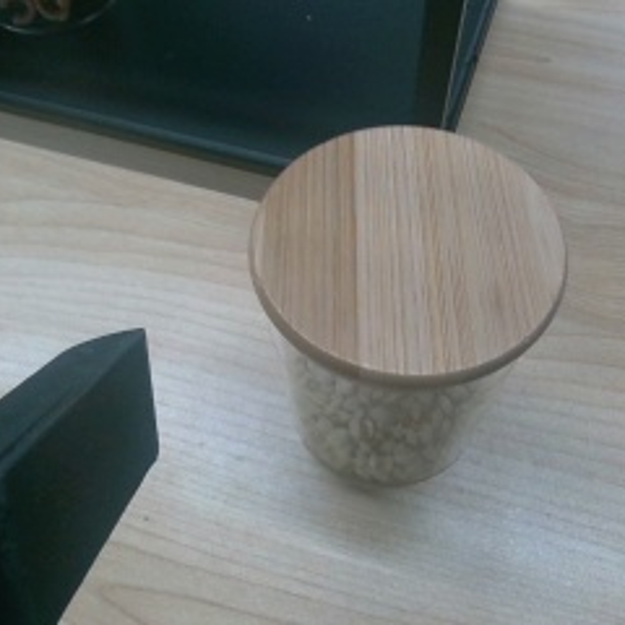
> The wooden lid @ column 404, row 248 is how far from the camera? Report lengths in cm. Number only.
11.9
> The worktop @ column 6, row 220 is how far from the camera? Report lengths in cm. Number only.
23.1
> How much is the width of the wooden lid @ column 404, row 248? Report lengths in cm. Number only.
6.5
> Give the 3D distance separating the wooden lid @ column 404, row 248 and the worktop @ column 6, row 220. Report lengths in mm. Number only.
193
